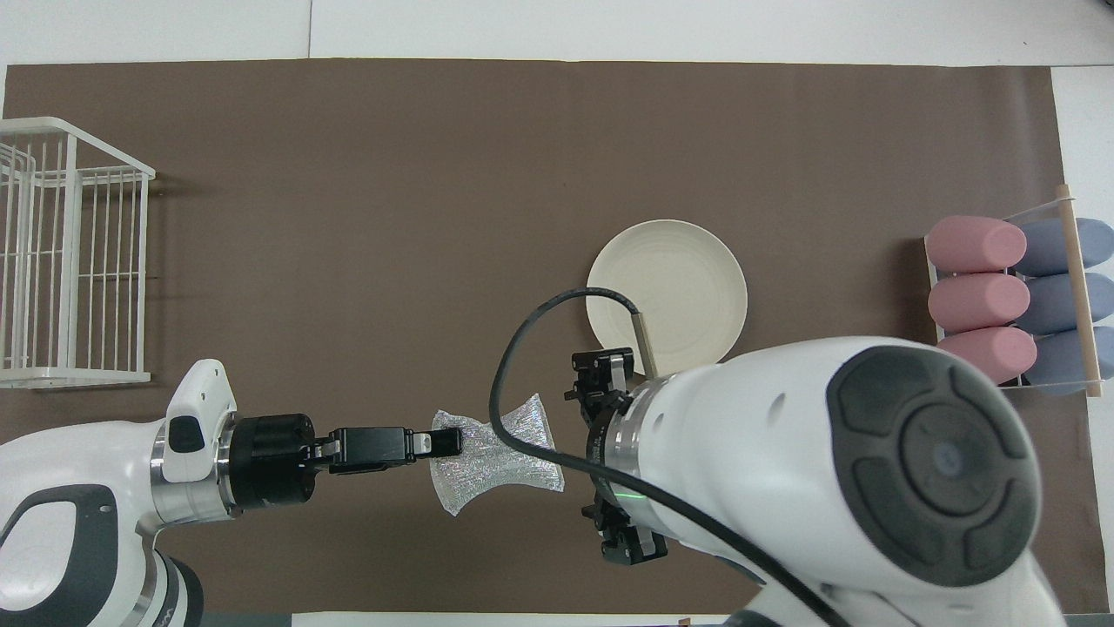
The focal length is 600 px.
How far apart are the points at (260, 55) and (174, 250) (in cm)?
32.2
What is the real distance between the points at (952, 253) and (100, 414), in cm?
117.4
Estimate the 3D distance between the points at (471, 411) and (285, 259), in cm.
34.9
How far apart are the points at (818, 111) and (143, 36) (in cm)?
103.3
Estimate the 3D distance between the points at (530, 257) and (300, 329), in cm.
34.3
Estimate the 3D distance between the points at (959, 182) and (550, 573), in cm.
81.9
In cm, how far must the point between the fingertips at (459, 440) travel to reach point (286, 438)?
13.8
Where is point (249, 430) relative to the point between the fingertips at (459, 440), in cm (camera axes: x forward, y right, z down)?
-4.7, -15.9, -1.8
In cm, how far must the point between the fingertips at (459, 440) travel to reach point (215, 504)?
19.1
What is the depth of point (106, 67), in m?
0.916
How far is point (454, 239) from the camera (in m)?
0.874
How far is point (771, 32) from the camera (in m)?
0.911
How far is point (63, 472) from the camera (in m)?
0.438
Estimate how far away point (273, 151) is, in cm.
88.3
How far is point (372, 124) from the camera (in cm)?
88.7
